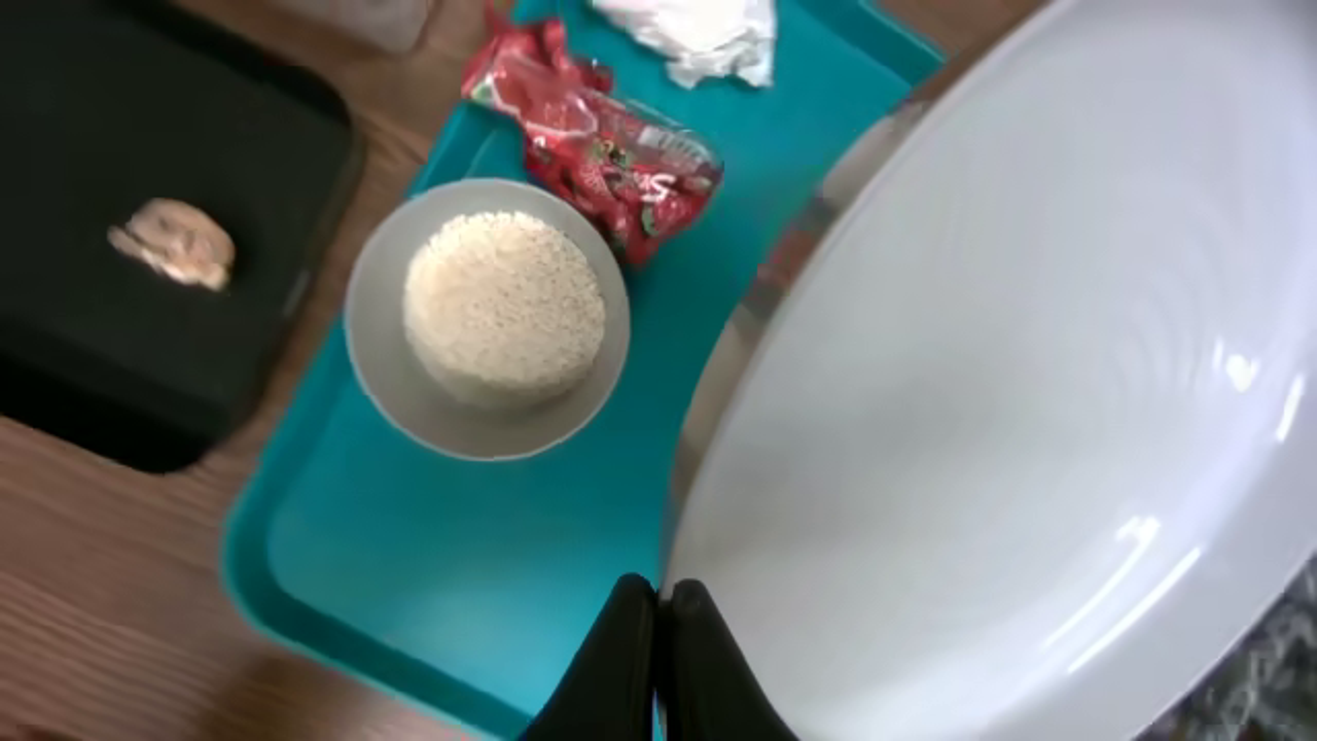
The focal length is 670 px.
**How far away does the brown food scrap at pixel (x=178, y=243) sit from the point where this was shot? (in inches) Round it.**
Roughly 12 in.

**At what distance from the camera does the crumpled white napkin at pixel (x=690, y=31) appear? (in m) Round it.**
The crumpled white napkin at pixel (x=690, y=31) sits about 0.30 m away.

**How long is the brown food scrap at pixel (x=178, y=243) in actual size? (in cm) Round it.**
Roughly 5 cm.

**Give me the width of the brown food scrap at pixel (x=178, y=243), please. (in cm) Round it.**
My estimate is 3 cm.

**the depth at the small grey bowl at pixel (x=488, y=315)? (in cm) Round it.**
The small grey bowl at pixel (x=488, y=315) sits about 32 cm away.

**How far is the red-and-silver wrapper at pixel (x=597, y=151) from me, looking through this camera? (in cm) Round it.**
Depth: 29 cm.

